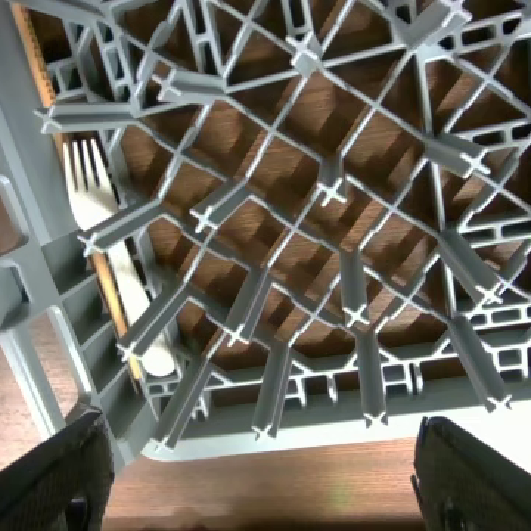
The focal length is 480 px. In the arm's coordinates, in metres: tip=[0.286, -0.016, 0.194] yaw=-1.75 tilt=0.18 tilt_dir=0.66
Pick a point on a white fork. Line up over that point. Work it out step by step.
White fork: pixel (93, 204)
Where the gripper would land: (310, 225)
Offset right in the picture ≈ -0.112 m
Offset up in the picture ≈ 0.015 m
Picture right, in the arm's axes = (cos(yaw), sin(yaw)) = (cos(-1.75), sin(-1.75)) = (-0.178, -0.984)
Picture up, in the arm's axes = (-sin(yaw), cos(yaw)) = (0.984, -0.178)
Move = offset right * picture right + offset up * picture up = -0.112 * (-0.178, -0.984) + 0.015 * (0.984, -0.178) = (0.035, 0.108) m
Target = tip + move = (0.286, -0.016) + (0.035, 0.108) = (0.321, 0.092) m
Length of the move = sqrt(0.035^2 + 0.108^2) = 0.114 m
Lined up to begin with (within 0.02 m)? 0.114 >= 0.02, so no
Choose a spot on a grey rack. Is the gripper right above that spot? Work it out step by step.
Grey rack: pixel (506, 319)
Where the gripper would land: (310, 225)
Offset right in the picture ≈ 0.115 m
Offset up in the picture ≈ -0.049 m
Picture right, in the arm's axes = (cos(yaw), sin(yaw)) = (cos(-1.75), sin(-1.75)) = (-0.178, -0.984)
Picture up, in the arm's axes = (-sin(yaw), cos(yaw)) = (0.984, -0.178)
Move = offset right * picture right + offset up * picture up = 0.115 * (-0.178, -0.984) + (-0.049) * (0.984, -0.178) = (-0.069, -0.104) m
Target = tip + move = (0.286, -0.016) + (-0.069, -0.104) = (0.217, -0.120) m
Length of the move = sqrt((-0.069)^2 + (-0.104)^2) = 0.125 m
Lined up (within 0.02 m)? 0.125 >= 0.02, so no
